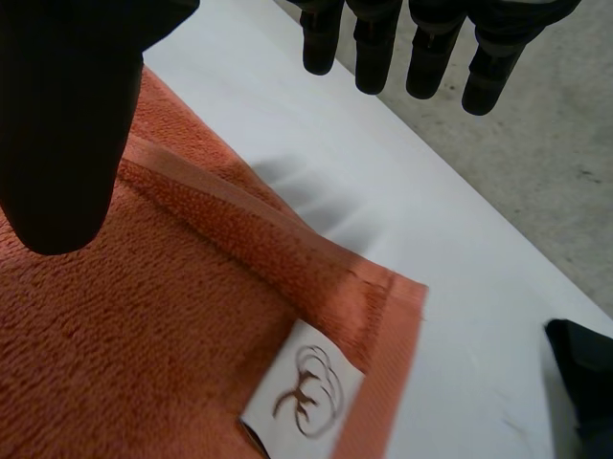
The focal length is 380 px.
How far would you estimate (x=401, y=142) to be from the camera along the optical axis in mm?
461

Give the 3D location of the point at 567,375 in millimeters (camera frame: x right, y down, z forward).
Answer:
(196, 111, 277)

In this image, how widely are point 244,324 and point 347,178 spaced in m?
0.17

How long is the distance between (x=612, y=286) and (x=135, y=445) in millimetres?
608

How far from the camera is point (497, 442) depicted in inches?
7.69

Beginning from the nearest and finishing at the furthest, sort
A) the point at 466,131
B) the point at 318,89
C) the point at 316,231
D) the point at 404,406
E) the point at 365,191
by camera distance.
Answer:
the point at 404,406 → the point at 316,231 → the point at 365,191 → the point at 318,89 → the point at 466,131

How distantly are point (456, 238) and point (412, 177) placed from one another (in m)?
0.08

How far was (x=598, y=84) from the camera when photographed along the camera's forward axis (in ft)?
1.45

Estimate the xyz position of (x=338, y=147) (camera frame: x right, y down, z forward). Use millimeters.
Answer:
(30, -68, 324)

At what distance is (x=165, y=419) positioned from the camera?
11.3cm

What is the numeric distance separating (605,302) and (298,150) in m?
0.50

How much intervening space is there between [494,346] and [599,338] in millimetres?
117

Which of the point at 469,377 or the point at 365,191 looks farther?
the point at 365,191

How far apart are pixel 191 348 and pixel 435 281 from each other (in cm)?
18.9

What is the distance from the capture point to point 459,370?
213 mm

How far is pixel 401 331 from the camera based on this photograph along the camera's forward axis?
203mm

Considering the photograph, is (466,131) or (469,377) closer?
(469,377)

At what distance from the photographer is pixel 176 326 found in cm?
13.3

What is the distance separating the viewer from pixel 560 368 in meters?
0.28

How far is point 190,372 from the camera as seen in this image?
0.12m

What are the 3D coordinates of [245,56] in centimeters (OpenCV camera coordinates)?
(-5.2, -15.4, 34.2)

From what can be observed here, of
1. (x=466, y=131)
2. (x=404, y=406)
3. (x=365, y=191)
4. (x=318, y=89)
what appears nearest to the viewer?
(x=404, y=406)

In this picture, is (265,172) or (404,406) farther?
(265,172)
